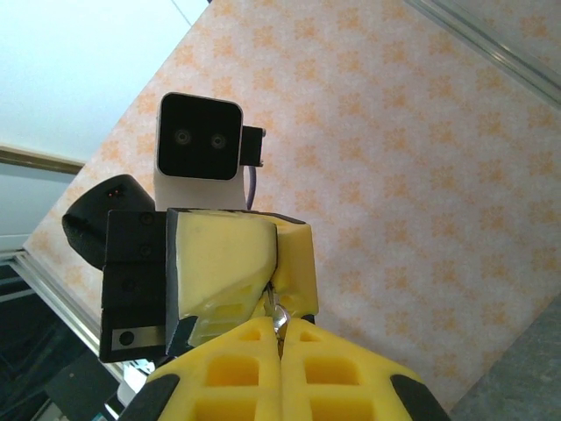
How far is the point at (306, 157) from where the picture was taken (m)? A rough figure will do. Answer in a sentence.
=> The estimated depth of the point at (306, 157) from the camera is 0.74 m.
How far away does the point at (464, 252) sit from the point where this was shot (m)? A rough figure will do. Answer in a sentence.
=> The camera depth at the point at (464, 252) is 0.69 m.
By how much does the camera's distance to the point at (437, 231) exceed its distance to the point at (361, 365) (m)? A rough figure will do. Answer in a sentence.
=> Taking the point at (361, 365) as the reference, the point at (437, 231) is farther away by 0.63 m.
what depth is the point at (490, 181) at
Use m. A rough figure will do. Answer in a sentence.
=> Looking through the camera, the point at (490, 181) is about 0.68 m away.
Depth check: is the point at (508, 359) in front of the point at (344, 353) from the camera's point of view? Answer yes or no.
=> No.
